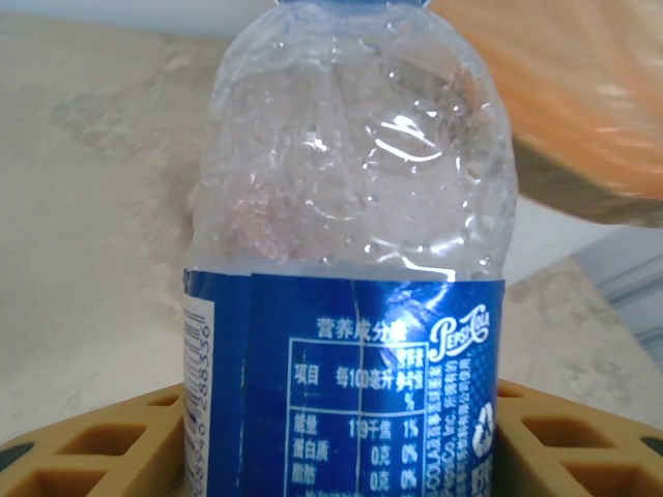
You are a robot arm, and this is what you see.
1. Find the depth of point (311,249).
5.9 centimeters
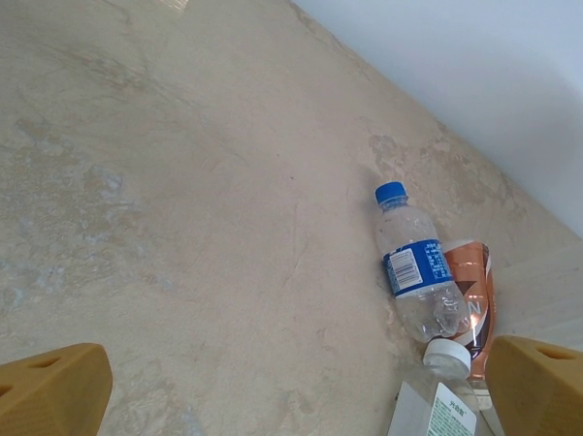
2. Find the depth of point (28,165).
23.3 centimeters
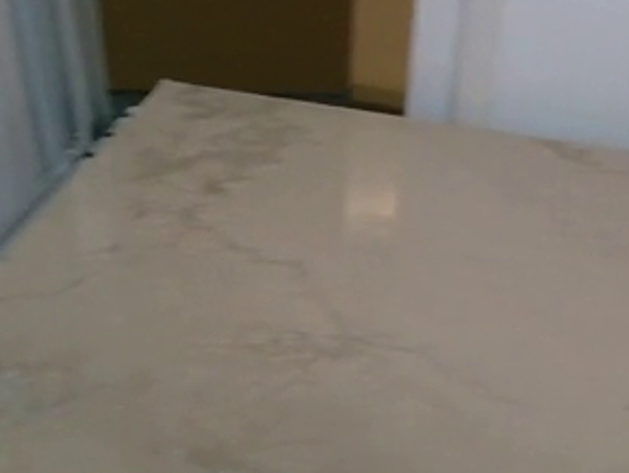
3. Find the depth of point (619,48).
59.9 centimeters
